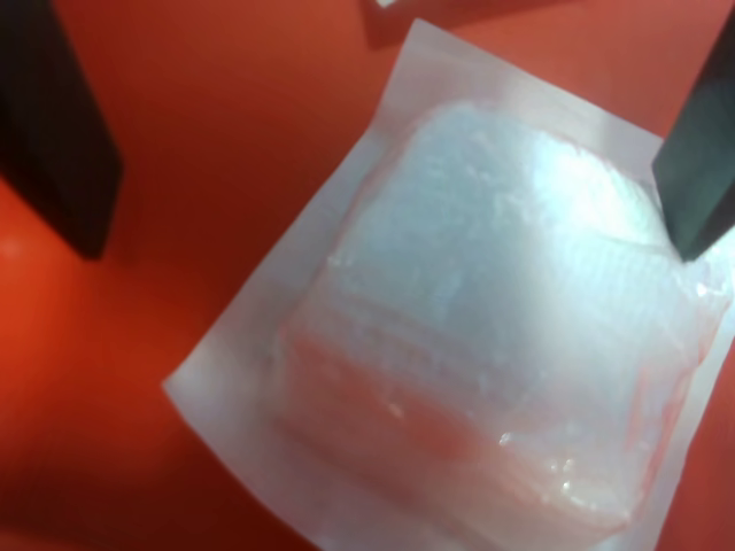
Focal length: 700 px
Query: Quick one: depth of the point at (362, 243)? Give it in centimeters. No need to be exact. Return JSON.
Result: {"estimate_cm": 9}
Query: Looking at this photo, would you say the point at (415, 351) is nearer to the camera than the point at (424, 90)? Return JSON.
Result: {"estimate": true}
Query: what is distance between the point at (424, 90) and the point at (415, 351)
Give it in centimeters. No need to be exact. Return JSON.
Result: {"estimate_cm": 6}
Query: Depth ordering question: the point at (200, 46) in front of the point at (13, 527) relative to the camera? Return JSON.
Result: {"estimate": false}
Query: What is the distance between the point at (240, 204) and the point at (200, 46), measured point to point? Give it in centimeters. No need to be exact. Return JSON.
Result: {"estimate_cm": 4}
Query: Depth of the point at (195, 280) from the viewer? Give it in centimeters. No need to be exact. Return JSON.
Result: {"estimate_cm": 12}
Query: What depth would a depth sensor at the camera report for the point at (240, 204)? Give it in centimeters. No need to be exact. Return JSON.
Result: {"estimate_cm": 13}
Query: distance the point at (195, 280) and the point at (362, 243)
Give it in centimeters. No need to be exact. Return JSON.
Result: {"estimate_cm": 4}
